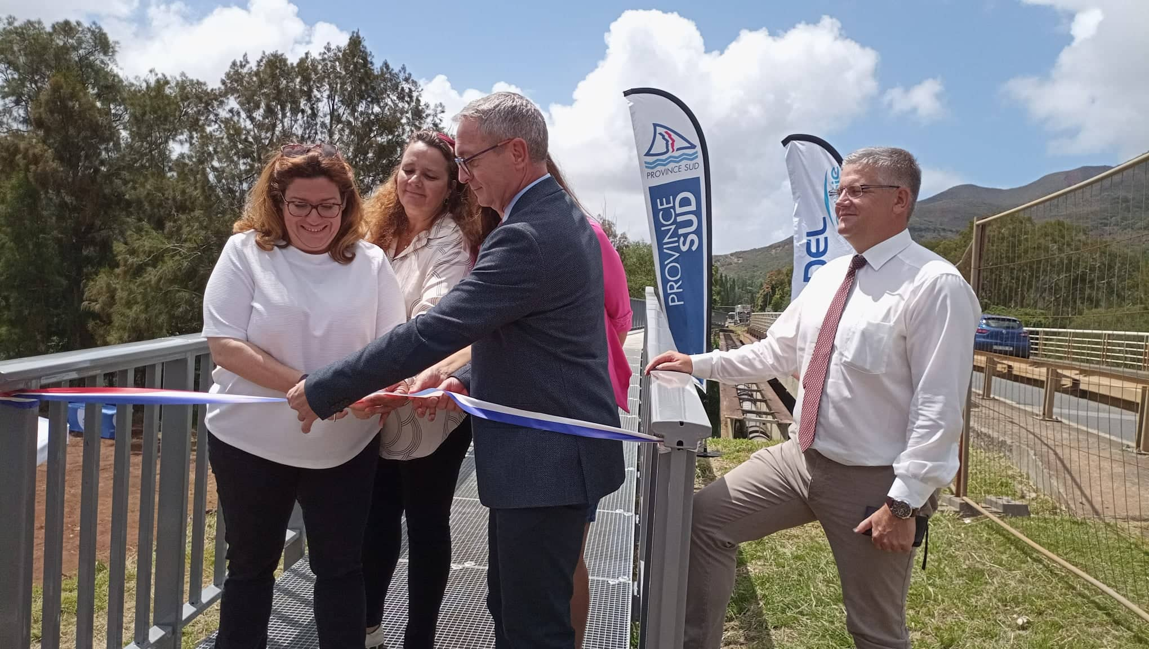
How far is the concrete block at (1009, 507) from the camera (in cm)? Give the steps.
Edge pixels: (983, 503), (1029, 509)
Real size ≈ 34.8 cm
Size in pixels = √((1029 − 983)² + (509 − 503)²) = 46 px
Focal length ≈ 780 px
Depth = focal length × real size / size in pixels = 780 × 34.8 / 46 = 590.1 cm
